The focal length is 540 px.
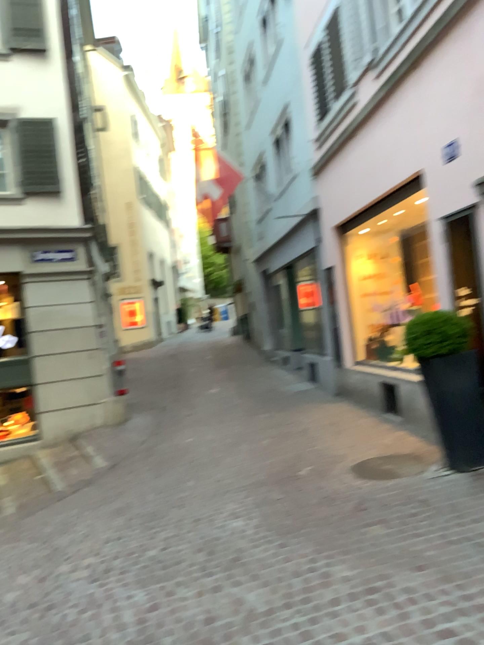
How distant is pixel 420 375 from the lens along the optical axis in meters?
4.66

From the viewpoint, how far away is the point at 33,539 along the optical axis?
4848 mm

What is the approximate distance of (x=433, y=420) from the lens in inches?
182

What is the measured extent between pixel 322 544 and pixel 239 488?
1.52 m

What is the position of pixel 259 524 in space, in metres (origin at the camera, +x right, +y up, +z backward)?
(0.14, -1.57, -4.08)

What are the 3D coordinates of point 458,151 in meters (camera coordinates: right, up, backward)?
(1.71, 1.29, -4.24)

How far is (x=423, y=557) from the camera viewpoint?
3137mm

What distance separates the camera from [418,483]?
173 inches

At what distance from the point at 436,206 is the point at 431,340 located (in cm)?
112

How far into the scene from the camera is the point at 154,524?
14.9 feet

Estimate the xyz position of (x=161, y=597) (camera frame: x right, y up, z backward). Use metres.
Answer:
(-0.48, -1.71, -3.29)

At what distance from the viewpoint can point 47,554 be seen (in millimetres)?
4418

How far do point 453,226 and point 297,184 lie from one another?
1423mm

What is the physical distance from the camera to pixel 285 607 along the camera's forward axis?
2875 millimetres

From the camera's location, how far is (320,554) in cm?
340
